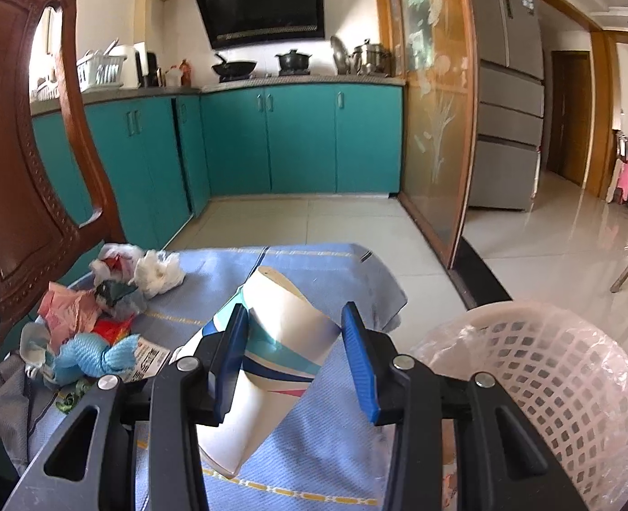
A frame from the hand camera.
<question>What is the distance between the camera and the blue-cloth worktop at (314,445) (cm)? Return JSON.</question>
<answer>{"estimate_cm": 17.6}</answer>
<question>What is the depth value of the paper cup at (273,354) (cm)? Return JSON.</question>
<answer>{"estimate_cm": 10.5}</answer>
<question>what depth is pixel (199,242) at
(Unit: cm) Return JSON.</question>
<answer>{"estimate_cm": 135.7}</answer>
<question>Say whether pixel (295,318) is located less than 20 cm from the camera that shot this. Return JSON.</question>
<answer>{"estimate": true}</answer>
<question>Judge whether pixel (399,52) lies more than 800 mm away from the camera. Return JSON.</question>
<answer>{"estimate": true}</answer>
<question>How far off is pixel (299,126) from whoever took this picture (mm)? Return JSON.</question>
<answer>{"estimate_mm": 1563}</answer>
